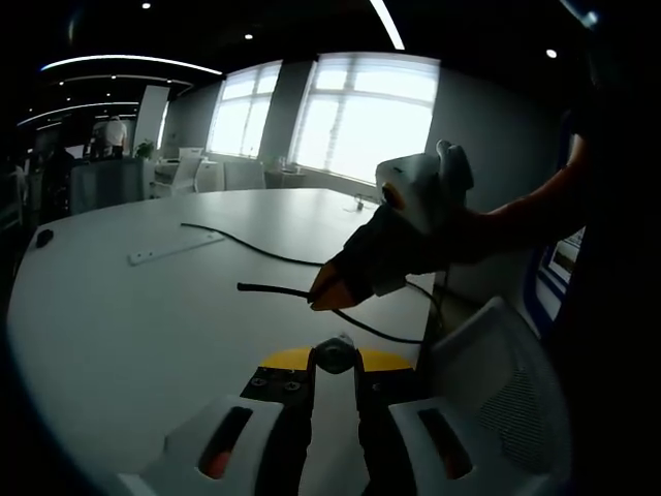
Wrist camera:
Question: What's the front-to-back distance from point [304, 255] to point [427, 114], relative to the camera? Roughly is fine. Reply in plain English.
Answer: By about 1.4 m.

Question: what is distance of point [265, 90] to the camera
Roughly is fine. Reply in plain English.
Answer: Roughly 3.1 m from the viewpoint.

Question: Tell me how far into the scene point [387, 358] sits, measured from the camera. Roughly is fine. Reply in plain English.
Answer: It's roughly 0.1 m from the lens.

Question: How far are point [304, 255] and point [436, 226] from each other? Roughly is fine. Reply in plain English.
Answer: Somewhere around 0.5 m.

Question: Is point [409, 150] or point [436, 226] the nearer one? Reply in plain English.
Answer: Point [436, 226], it seems.

